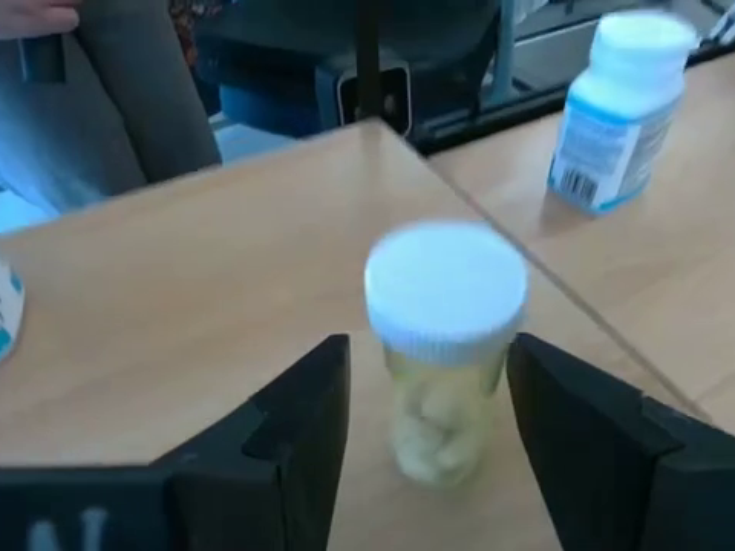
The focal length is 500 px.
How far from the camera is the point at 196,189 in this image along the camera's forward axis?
20.4 cm

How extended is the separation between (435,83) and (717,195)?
0.674 meters

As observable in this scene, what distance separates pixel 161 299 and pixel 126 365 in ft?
0.082

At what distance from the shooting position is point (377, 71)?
0.231 m

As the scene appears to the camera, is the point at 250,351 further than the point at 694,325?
No

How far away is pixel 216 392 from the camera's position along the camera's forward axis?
13.4 centimetres

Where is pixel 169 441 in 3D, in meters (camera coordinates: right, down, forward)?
(-0.049, 0.041, 0.125)

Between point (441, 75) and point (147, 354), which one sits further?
point (441, 75)

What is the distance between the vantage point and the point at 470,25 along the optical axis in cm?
92.0

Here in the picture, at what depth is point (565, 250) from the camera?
228 millimetres

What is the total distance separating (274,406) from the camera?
2.82 inches

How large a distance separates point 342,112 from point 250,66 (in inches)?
32.23

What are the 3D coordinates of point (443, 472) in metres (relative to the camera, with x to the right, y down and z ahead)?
(0.018, 0.045, 0.112)

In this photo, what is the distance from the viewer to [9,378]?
0.461 ft

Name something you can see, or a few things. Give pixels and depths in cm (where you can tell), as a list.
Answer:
- light-wood shelf (178, 306): 15.7 cm
- small clear bottle (440, 400)

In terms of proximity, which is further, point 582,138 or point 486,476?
point 582,138

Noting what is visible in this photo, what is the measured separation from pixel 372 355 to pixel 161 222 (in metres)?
0.102

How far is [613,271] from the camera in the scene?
8.56 inches
